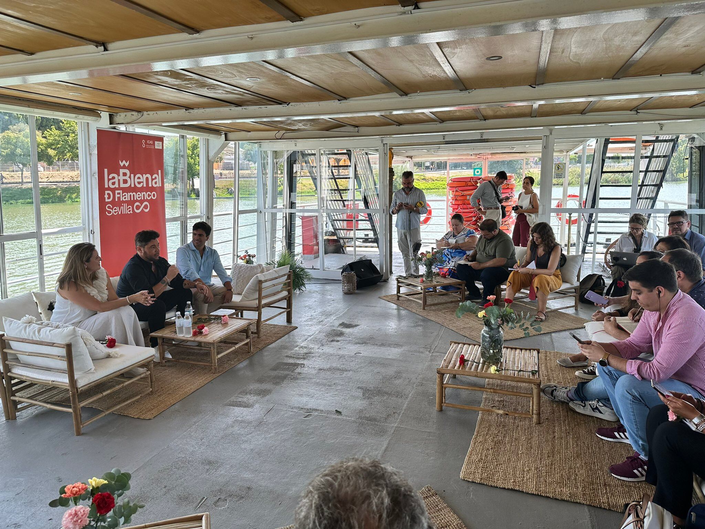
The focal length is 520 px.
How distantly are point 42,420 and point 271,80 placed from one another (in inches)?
130

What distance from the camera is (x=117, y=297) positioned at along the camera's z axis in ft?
17.4

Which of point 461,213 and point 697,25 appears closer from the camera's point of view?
point 697,25

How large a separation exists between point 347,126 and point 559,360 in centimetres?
535

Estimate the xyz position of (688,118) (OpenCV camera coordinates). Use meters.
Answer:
(4.67, -2.02, 7.24)

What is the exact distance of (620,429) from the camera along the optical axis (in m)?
3.58

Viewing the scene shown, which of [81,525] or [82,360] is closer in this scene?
[81,525]

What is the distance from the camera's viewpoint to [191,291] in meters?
6.05

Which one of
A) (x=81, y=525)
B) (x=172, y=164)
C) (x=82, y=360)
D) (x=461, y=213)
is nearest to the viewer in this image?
(x=81, y=525)

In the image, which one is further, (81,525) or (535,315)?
(535,315)

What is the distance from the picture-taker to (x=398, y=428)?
12.4 feet

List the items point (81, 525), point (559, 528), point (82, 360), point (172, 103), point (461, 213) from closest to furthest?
point (81, 525) → point (559, 528) → point (82, 360) → point (172, 103) → point (461, 213)

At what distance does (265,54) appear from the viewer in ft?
10.3

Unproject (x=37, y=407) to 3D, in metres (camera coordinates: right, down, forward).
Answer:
(-2.55, 1.16, 4.22)

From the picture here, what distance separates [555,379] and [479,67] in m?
2.76

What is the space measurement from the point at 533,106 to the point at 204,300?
461cm

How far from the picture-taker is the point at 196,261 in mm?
6250

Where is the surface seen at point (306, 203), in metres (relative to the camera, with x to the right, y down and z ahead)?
(-0.87, -1.16, 9.93)

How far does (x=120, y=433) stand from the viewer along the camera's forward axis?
374 cm

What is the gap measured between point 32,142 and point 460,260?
19.4 ft

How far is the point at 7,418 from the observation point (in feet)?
13.0

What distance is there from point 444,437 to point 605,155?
21.8ft

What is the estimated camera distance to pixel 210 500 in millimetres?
2939
